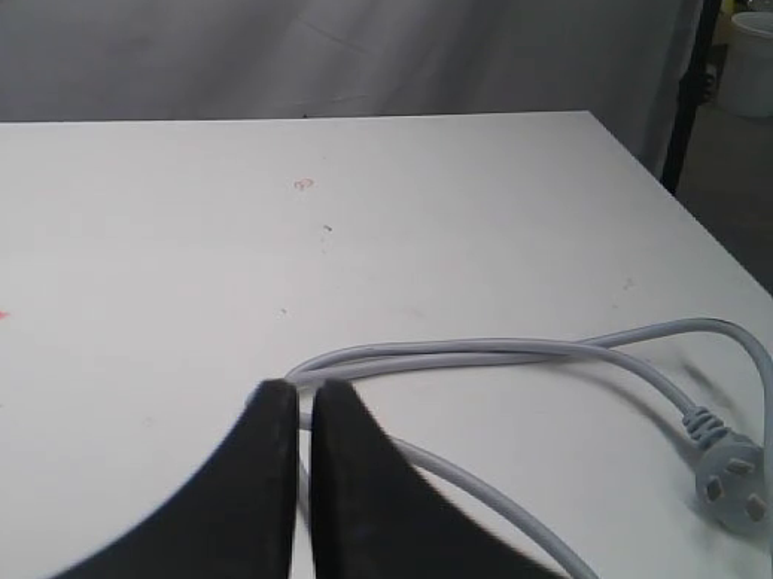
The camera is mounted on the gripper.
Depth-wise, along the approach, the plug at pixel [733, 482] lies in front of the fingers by 15 centimetres.
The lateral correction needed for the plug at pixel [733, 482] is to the right.
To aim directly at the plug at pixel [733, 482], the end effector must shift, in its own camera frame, down.
